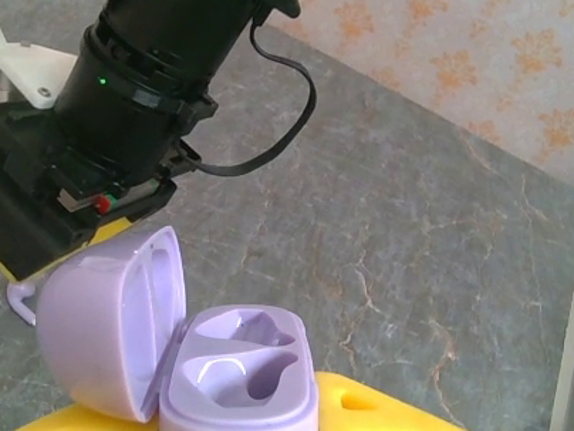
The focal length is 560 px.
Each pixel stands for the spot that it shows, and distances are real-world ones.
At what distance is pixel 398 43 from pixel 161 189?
0.522 metres

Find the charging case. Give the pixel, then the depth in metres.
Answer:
(237, 426), 0.062 metres

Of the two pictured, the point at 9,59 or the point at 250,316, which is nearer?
the point at 250,316

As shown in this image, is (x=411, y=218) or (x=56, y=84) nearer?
(x=56, y=84)

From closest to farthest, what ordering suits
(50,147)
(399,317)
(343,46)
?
(50,147) < (399,317) < (343,46)

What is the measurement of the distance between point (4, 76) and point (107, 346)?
0.252 meters

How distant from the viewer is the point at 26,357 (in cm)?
30.5

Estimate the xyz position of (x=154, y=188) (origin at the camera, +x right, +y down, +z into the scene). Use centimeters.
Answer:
(-6.7, -1.4, 27.8)

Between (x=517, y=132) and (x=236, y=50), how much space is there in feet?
1.167

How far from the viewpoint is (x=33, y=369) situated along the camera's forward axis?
302mm

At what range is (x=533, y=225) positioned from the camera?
56.9 cm

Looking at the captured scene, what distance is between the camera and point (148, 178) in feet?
0.880

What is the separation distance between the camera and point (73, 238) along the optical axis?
24.6cm

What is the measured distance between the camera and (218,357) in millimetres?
75

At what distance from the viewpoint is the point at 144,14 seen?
0.214m

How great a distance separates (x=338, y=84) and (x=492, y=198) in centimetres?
21.3

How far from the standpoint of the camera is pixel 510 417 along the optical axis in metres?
0.391

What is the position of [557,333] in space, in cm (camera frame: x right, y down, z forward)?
(21.4, 9.3, 46.6)
